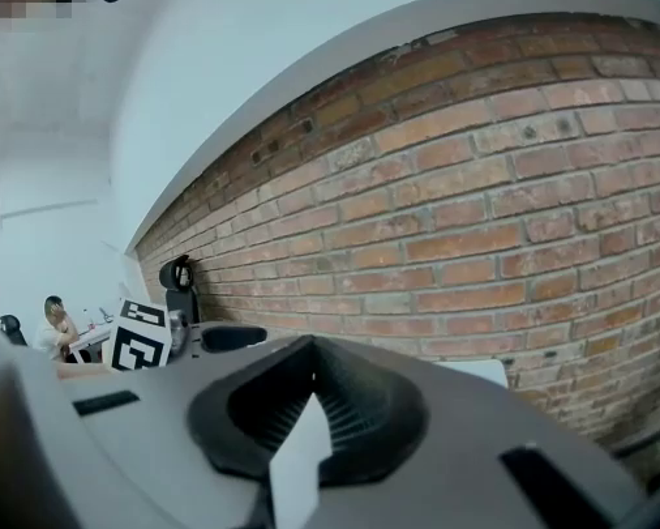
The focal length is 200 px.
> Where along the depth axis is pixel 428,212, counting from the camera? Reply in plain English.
From the lens, pixel 428,212 is about 0.350 m away.
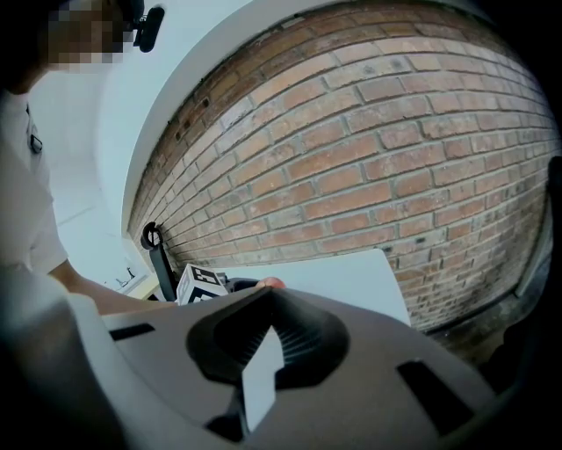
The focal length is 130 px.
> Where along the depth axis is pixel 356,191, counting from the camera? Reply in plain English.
From the lens, pixel 356,191 is about 0.294 m away.
